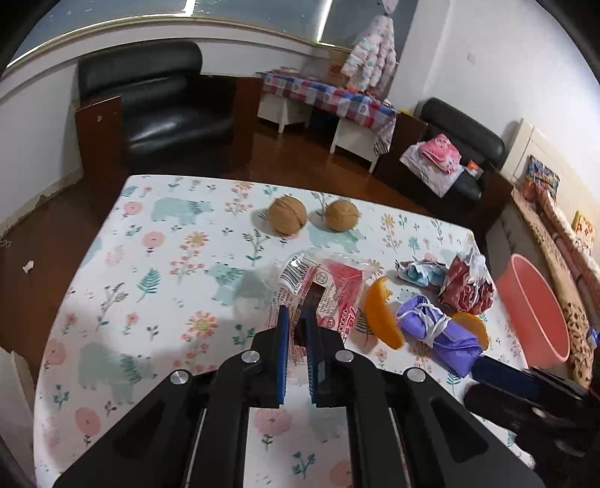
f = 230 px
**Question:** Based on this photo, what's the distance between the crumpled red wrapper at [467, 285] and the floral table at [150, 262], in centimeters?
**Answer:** about 30.7 centimeters

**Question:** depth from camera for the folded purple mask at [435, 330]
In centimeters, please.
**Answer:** about 16.2 centimeters

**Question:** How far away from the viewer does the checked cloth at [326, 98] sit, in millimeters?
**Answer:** about 1413 millimeters

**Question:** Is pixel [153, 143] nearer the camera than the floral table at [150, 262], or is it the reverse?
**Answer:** the floral table at [150, 262]

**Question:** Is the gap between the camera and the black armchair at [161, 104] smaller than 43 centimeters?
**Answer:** no

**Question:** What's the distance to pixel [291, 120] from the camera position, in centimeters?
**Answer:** about 185.7 centimeters

